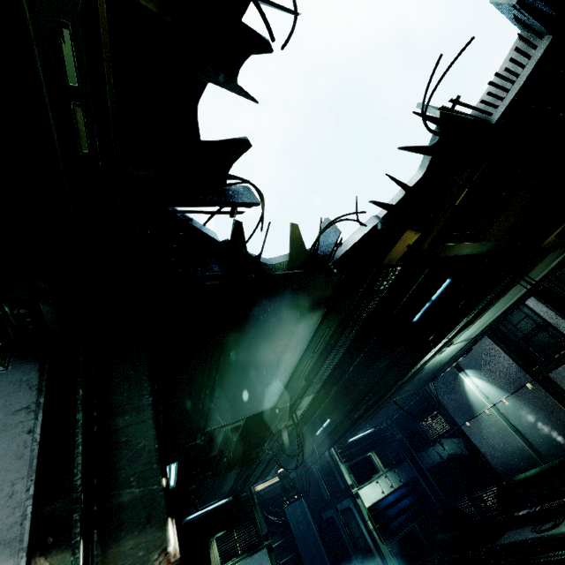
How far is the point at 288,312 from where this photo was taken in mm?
3416

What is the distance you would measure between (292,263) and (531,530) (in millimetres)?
10431

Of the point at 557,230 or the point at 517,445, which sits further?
the point at 517,445

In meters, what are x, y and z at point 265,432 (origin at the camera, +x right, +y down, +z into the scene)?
(-0.38, 3.35, 6.32)

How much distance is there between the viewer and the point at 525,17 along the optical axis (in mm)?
2074

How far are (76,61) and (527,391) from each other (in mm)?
12033

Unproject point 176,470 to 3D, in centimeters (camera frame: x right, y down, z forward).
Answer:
(-212, 374, 563)

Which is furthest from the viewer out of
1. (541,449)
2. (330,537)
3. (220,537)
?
(330,537)

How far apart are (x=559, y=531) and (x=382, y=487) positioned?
5.99 metres

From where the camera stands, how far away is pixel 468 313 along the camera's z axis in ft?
21.8

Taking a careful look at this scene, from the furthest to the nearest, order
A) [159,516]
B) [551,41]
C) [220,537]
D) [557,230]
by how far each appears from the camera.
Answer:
[220,537] > [557,230] > [551,41] > [159,516]

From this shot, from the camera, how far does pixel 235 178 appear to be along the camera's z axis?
2020mm

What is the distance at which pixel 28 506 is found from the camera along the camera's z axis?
3.60ft

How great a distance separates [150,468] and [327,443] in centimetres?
1244

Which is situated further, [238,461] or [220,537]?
[220,537]

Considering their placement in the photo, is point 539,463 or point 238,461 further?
point 539,463

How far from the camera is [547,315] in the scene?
8070 mm

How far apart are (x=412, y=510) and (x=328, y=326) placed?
12.1 meters

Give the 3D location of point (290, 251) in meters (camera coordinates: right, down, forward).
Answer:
(0.09, -0.34, 3.06)

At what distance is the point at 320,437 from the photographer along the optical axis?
1185 cm

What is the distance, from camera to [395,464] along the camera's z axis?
12.4 metres

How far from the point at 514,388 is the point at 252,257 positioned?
10.5 m

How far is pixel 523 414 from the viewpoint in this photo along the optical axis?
28.9 ft
